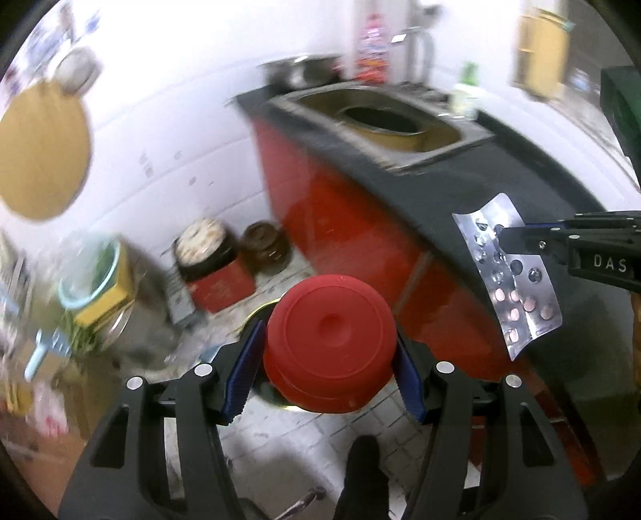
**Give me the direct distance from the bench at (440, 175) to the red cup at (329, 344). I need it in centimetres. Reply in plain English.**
Straight-line distance, the bench at (440, 175) to the red cup at (329, 344): 38.5 centimetres.

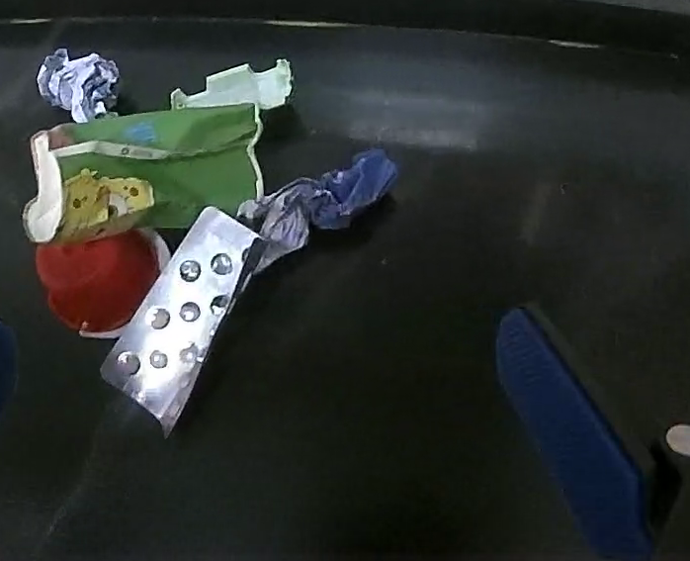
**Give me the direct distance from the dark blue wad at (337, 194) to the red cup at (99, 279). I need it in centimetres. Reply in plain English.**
Straight-line distance, the dark blue wad at (337, 194) to the red cup at (99, 279): 13.3 centimetres.

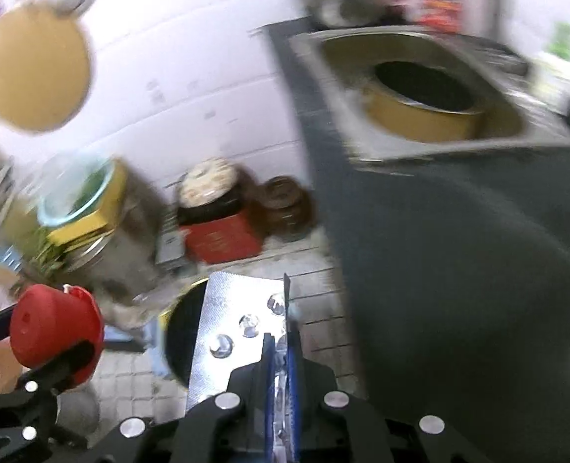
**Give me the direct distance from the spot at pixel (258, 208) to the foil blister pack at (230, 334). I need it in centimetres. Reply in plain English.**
Straight-line distance, the spot at pixel (258, 208) to the foil blister pack at (230, 334): 103.4 centimetres.

